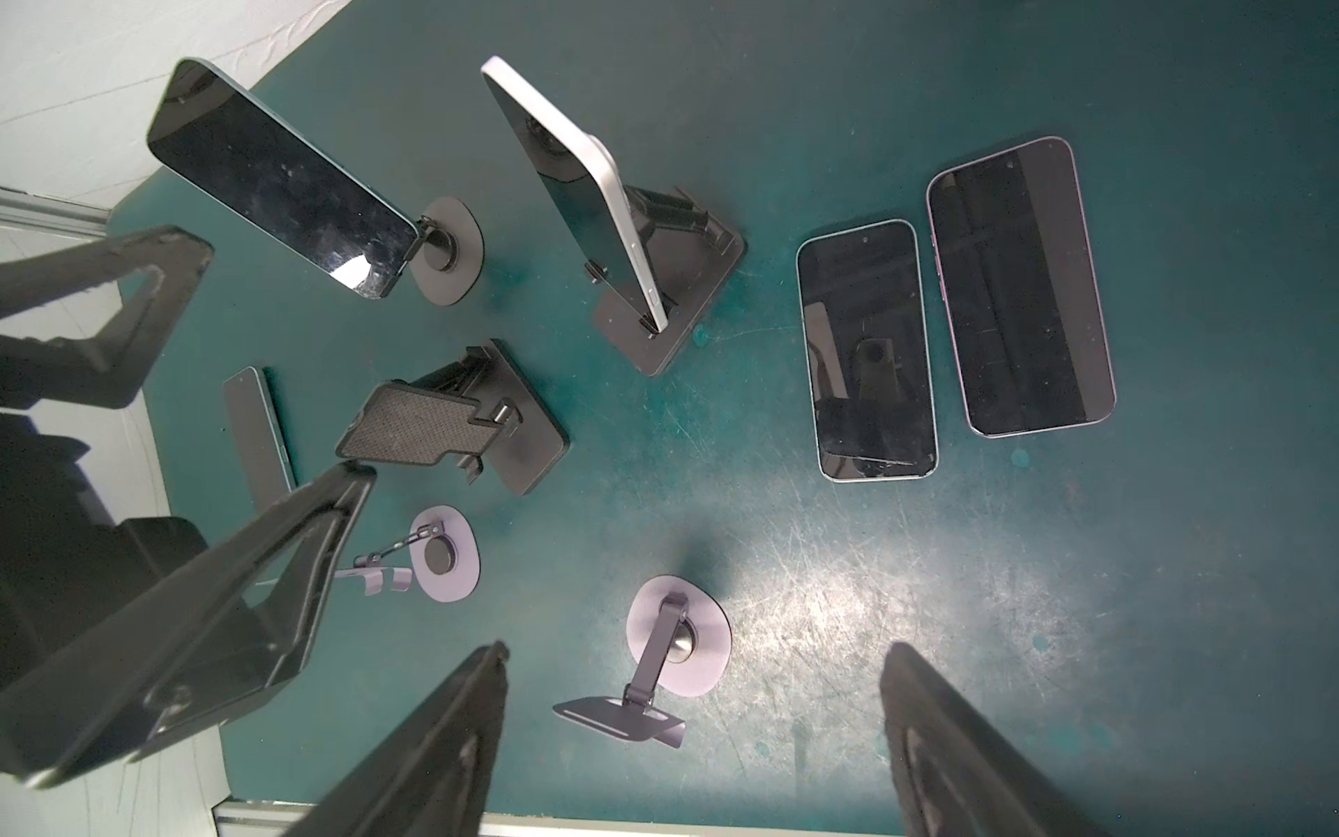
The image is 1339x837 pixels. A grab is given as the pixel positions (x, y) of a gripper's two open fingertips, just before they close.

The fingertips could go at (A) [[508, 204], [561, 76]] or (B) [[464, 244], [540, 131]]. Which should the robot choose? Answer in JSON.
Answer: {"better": "A", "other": "finger_hits_object"}

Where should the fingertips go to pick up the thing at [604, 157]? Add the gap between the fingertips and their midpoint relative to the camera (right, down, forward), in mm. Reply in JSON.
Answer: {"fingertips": [[529, 210], [596, 105]], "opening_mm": 49, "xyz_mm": [-56, -96, 198]}

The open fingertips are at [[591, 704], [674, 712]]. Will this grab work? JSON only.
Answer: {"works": false, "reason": "slips"}

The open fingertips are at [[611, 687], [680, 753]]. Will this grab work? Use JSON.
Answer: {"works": false, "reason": "finger_hits_object"}

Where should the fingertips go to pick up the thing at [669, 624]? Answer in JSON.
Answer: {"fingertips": [[607, 659], [637, 745]]}

